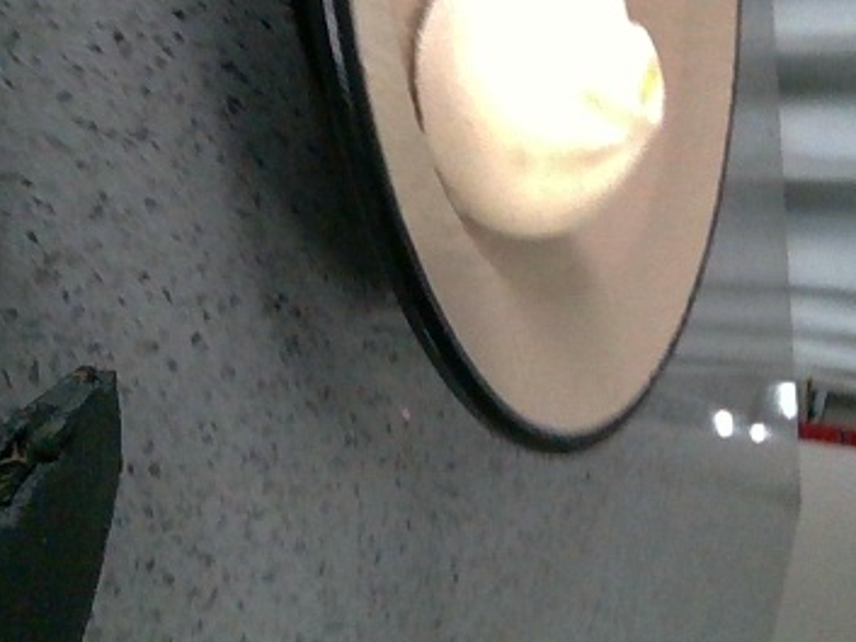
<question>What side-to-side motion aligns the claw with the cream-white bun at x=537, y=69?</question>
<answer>right 1.3 cm</answer>
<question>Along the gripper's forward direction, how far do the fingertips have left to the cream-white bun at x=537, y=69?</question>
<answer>approx. 7.9 cm</answer>
